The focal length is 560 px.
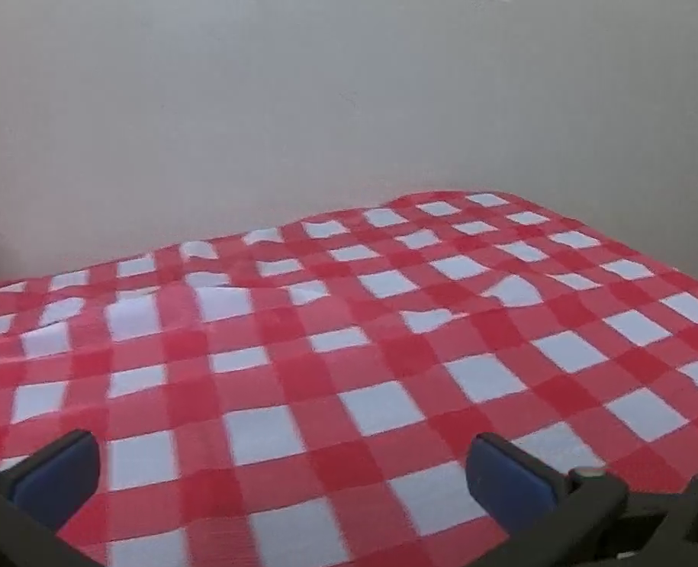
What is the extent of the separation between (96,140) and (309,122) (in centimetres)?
18.6

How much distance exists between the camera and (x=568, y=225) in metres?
0.465

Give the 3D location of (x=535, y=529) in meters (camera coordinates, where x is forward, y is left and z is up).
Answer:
(0.071, -0.027, -0.034)

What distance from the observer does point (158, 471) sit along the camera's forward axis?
0.221m

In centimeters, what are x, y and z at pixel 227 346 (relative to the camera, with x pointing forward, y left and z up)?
(31.3, 6.8, -3.5)

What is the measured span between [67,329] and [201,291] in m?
0.086

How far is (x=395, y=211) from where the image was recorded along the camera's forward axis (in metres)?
0.512

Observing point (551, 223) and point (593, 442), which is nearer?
point (593, 442)

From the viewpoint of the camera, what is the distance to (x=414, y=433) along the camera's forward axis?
240 mm

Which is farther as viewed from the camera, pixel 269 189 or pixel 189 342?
pixel 269 189

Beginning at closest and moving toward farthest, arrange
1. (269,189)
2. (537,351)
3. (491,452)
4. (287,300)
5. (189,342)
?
1. (491,452)
2. (537,351)
3. (189,342)
4. (287,300)
5. (269,189)

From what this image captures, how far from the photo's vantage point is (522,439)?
0.759ft

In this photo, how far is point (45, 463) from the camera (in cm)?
9.6

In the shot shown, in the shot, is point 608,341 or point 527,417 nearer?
point 527,417

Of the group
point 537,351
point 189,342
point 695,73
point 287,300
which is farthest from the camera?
point 695,73

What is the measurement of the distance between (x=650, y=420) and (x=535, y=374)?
0.213 ft

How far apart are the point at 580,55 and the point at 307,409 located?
1.722ft

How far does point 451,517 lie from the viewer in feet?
0.640

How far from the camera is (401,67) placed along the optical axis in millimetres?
504

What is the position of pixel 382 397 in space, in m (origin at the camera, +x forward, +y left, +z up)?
(0.266, -0.016, -0.054)

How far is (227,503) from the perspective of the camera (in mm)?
206

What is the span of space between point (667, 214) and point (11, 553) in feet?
2.695

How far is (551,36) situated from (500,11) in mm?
71
